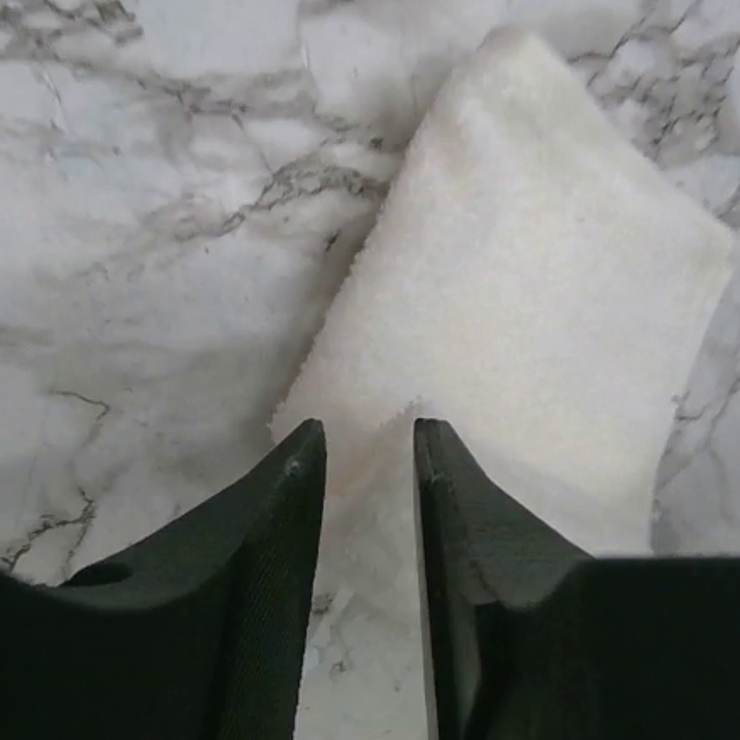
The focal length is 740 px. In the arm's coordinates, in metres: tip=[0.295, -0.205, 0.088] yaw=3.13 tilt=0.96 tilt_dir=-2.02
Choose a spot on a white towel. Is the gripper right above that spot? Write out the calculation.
White towel: pixel (530, 295)
Going straight down, the gripper lands at: (236, 394)
Gap right in the image ≈ 0.104 m
Gap up in the image ≈ 0.030 m
Image right, in the arm's axes = (cos(yaw), sin(yaw)) = (cos(3.13), sin(3.13)) = (-1.000, 0.012)
Image up, in the arm's axes = (-sin(yaw), cos(yaw)) = (-0.012, -1.000)
Move = gap right × image right + gap up × image up = 0.104 × (-1.000, 0.012) + 0.030 × (-0.012, -1.000) = (-0.104, -0.029) m
Goal = tip + move = (0.295, -0.205) + (-0.104, -0.029) = (0.191, -0.234) m
Length of the move = √((-0.104)² + (-0.029)²) = 0.108 m
Lined up (within 0.02 m)? 0.108 ≥ 0.02, so no
